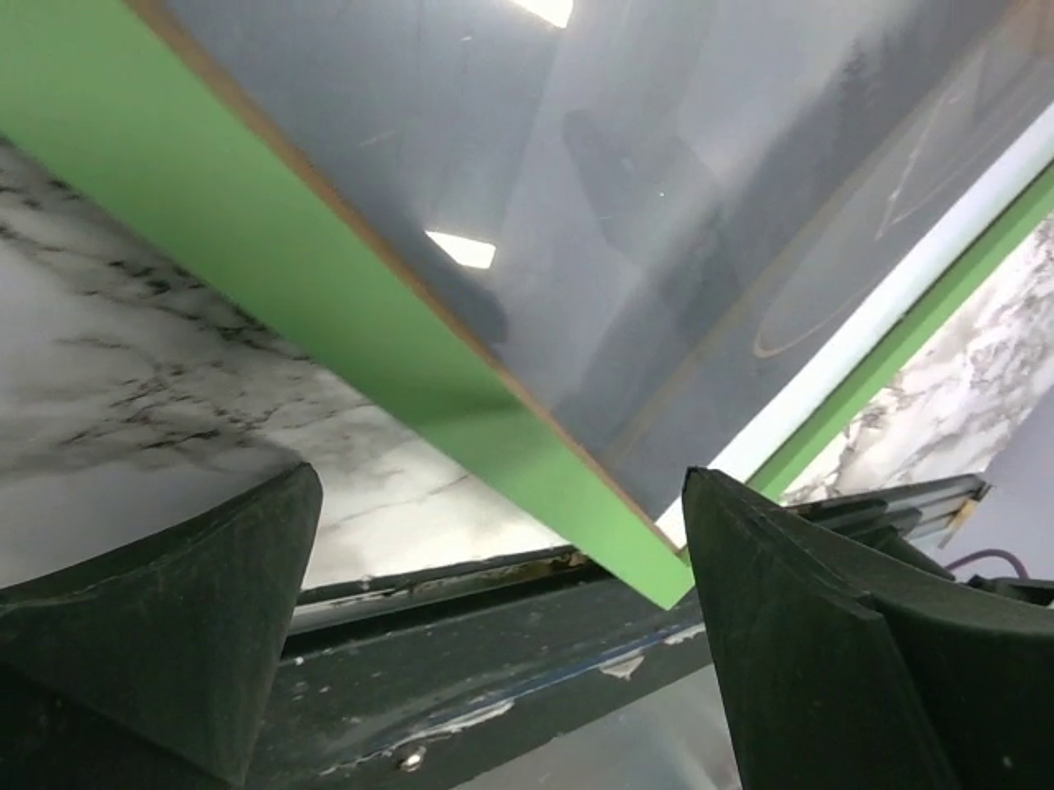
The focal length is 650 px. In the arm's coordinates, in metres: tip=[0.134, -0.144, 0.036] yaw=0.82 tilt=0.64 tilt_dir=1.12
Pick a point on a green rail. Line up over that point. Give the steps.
Green rail: pixel (312, 262)
Going straight down, the gripper lands at: (474, 453)
Error right in the image ≈ -0.028 m
Error up in the image ≈ 0.059 m
Image right, in the arm's axes = (cos(yaw), sin(yaw)) = (cos(0.82), sin(0.82)) = (0.682, 0.731)
Image up, in the arm's axes = (-sin(yaw), cos(yaw)) = (-0.731, 0.682)
Move = error right · image right + error up · image up = -0.028 · (0.682, 0.731) + 0.059 · (-0.731, 0.682) = (-0.062, 0.020) m
Goal = tip + move = (0.134, -0.144) + (-0.062, 0.020) = (0.072, -0.124) m
Length of the move = √((-0.062)² + 0.020²) = 0.065 m
Lined up before the move (within 0.02 m)? 0.065 ≥ 0.02, so no
